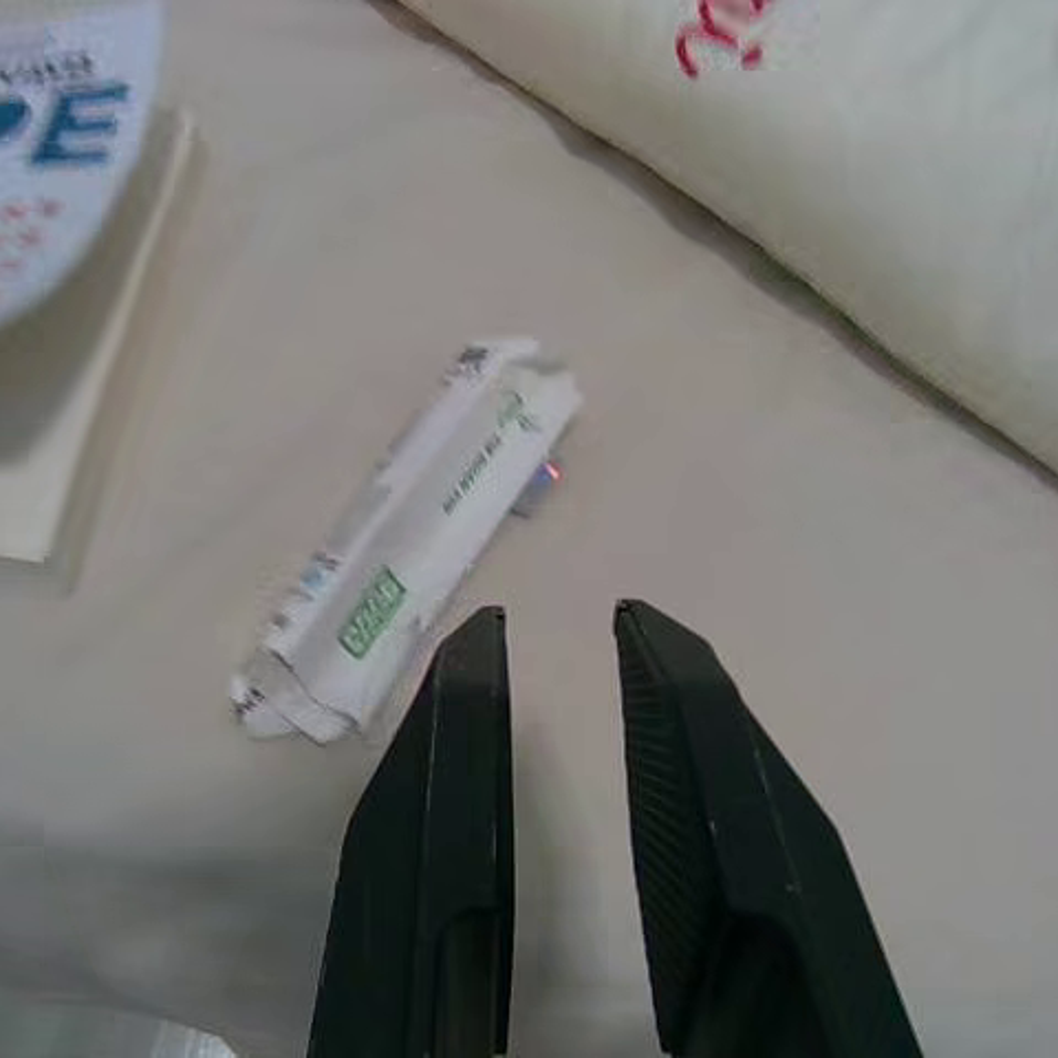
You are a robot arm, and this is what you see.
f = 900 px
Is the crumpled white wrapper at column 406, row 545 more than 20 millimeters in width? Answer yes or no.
yes
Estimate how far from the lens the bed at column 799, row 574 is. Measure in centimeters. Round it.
Around 25 centimeters.
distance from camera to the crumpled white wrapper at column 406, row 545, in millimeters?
Roughly 222 millimeters from the viewpoint.
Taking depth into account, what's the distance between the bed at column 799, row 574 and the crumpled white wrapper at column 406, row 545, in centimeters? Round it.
roughly 11 centimeters
